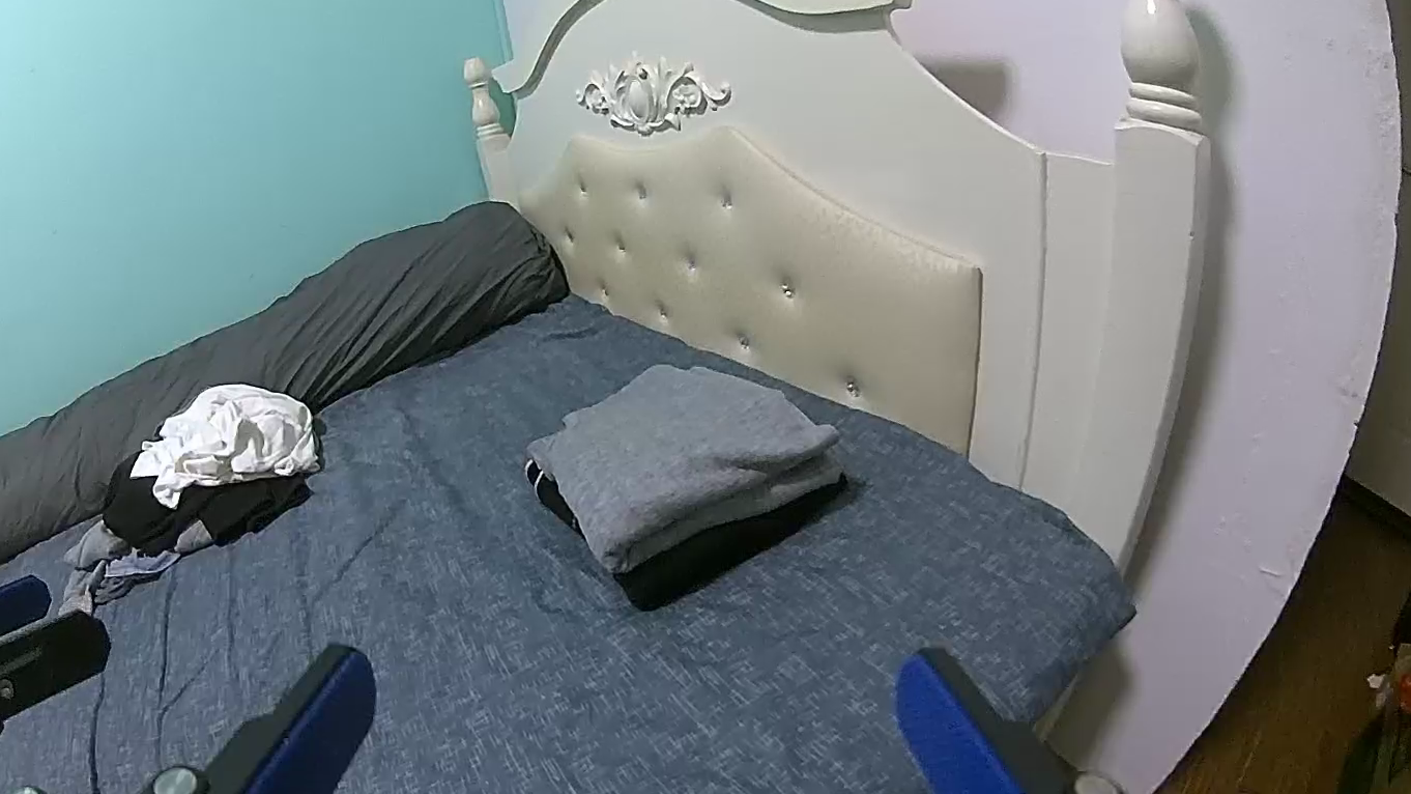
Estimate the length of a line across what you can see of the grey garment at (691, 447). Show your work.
Real size ~ 22.9 cm
Opposite edges: (567, 505), (791, 402)
Size in the image = sqrt((791 - 567)**2 + (505 - 402)**2) = 247 px
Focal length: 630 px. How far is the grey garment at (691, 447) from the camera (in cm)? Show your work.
Distance = focal length * real size / size in the image = 630 * 22.9 / 247 = 58.4 cm
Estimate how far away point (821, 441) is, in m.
0.53
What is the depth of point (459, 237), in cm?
118.5
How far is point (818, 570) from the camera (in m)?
0.52
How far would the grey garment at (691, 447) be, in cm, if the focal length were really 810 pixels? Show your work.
Distance = focal length * real size / size in the image = 810 * 22.9 / 247 = 75.1 cm
